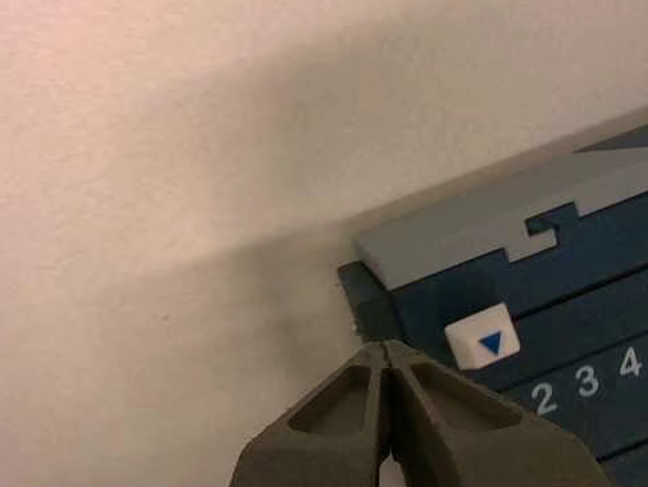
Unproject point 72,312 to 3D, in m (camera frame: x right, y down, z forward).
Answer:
(-0.108, 0.030, 0.252)

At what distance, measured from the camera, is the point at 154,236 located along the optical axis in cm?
25.0

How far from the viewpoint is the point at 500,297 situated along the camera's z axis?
17.1cm

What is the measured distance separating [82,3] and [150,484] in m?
0.209

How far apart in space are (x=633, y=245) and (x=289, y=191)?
0.137 m

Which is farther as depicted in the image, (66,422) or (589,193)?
(66,422)

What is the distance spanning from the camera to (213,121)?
24.7 cm

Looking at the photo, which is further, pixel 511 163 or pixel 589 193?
pixel 511 163

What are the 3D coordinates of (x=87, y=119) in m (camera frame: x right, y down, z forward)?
(-0.098, -0.051, 0.245)

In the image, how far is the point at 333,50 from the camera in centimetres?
24.6

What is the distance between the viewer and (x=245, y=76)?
246 millimetres

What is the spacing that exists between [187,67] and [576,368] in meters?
0.188

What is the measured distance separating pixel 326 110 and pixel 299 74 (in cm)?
1.9

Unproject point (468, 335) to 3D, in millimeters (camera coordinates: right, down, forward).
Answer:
(41, 26, 162)

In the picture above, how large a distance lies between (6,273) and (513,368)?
0.684ft

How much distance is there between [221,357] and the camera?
0.842 ft

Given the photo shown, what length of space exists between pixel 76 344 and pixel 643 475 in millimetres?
225

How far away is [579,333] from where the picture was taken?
0.570 feet

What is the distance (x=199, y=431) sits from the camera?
0.260 meters

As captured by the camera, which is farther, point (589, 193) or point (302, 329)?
point (302, 329)

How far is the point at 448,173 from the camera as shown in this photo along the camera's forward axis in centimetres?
25.3
